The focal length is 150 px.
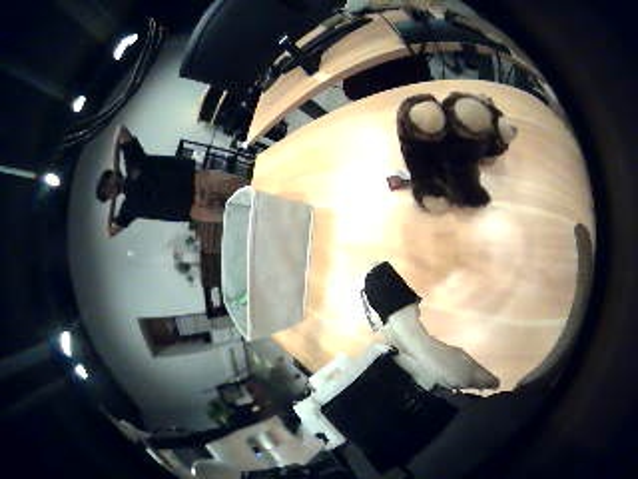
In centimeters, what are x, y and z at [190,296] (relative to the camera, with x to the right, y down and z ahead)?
(-213.7, 101.5, 192.0)

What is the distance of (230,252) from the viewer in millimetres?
437

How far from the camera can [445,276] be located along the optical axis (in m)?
0.178

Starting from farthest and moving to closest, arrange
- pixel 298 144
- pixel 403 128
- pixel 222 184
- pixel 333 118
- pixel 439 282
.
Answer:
pixel 222 184
pixel 298 144
pixel 333 118
pixel 439 282
pixel 403 128

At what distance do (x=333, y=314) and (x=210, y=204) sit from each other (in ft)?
3.543

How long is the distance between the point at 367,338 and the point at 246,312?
35.0 cm

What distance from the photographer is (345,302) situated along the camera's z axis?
298mm

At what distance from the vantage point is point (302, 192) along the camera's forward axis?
1.355 feet

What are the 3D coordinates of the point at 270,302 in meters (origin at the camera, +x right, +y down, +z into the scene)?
(-0.104, 0.145, 0.302)

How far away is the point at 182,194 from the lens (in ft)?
2.400

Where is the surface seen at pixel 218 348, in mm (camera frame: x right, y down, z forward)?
(-2140, 2414, 2342)

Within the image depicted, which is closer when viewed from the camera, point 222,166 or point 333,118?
point 333,118

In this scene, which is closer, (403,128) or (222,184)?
(403,128)

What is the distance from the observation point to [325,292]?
33.6cm

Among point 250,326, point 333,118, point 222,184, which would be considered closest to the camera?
point 250,326

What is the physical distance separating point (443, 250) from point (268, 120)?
0.680 m

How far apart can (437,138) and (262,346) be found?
3.227 metres

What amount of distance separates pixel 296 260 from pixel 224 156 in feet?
9.213

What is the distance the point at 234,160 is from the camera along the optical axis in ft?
7.542

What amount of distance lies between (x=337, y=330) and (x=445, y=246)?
0.899 feet

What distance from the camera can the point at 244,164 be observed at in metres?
2.436

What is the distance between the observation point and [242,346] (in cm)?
276.2

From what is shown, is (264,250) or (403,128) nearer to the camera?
(403,128)
